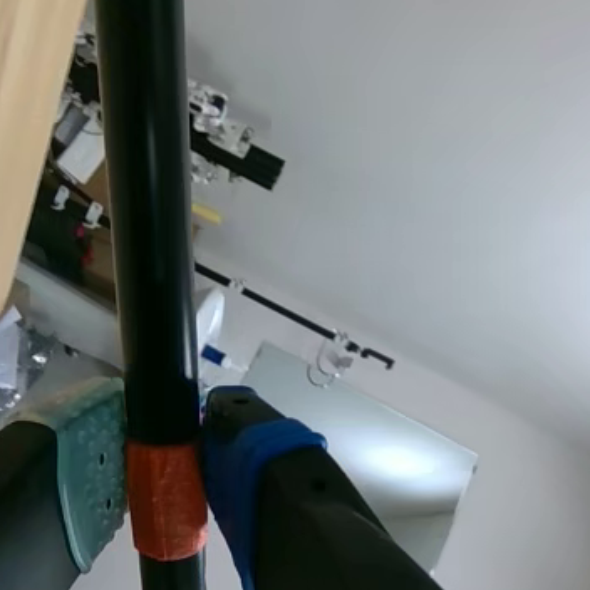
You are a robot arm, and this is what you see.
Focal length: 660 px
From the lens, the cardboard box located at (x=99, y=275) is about 2.182 m away.
